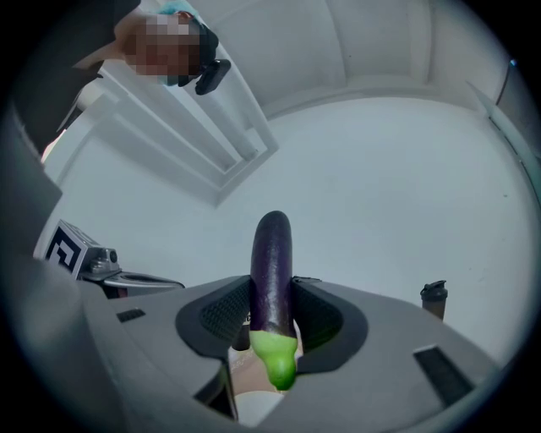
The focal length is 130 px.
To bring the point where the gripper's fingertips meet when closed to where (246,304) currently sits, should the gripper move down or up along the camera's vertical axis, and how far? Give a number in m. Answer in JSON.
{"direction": "down", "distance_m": 0.022}

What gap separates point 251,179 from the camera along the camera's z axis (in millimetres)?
894

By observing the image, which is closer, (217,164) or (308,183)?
(308,183)

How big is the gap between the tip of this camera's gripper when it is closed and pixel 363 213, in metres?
0.597

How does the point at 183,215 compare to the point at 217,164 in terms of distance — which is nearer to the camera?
the point at 183,215

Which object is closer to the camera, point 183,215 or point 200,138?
point 183,215

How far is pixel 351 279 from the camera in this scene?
447mm

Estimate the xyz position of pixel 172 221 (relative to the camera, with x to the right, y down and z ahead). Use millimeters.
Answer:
(-593, 37, 651)

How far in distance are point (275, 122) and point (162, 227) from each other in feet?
4.145

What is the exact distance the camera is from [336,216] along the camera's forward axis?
566 mm

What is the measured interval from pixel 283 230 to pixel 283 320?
8.0 centimetres

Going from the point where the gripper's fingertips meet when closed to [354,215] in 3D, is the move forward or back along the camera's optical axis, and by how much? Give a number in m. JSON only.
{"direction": "forward", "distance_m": 0.425}

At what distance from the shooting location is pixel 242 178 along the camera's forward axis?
3.104 feet

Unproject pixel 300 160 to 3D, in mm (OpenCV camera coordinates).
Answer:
(183, -352, 774)

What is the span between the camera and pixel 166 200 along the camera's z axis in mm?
633

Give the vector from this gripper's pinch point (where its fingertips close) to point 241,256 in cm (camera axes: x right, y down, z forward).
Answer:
(-17.0, 18.8, 59.7)

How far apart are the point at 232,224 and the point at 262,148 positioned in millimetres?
660

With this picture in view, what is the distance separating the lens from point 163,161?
61.9 cm

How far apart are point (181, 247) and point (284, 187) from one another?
0.731 metres

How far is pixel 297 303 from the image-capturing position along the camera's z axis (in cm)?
9.1

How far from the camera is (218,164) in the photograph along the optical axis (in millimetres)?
1028

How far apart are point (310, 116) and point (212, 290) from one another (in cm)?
127.9

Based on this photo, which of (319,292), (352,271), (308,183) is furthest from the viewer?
(308,183)

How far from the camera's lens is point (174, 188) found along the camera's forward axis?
2.242 ft

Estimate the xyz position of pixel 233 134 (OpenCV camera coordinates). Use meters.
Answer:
(-0.264, -0.559, 0.775)

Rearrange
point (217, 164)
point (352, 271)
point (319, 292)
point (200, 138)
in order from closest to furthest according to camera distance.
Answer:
point (319, 292), point (352, 271), point (200, 138), point (217, 164)

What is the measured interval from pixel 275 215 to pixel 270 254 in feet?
0.157
